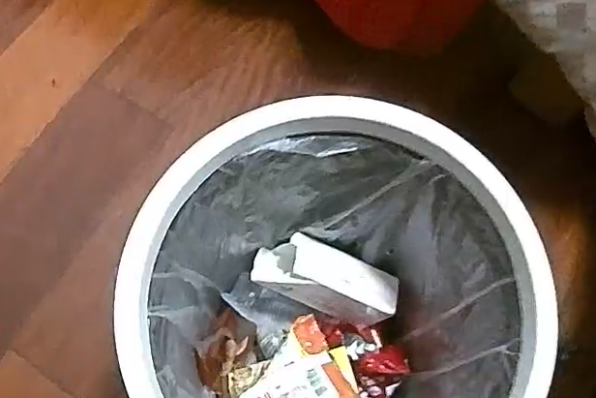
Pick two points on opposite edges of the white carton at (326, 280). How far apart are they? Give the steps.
Actual size ≈ 5.6 cm
Endpoints: (312, 311), (341, 250)
Size in pixels = √((341 - 312)² + (311 - 250)²) = 68 px
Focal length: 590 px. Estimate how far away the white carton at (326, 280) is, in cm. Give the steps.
Depth = focal length · actual size / size in pixels = 590 · 5.6 / 68 = 48.6 cm
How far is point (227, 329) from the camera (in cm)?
50.0
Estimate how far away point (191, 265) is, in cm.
39.1
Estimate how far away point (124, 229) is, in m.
0.61
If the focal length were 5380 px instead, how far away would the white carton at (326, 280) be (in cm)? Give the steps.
Depth = focal length · actual size / size in pixels = 5380 · 5.6 / 68 = 443.1 cm
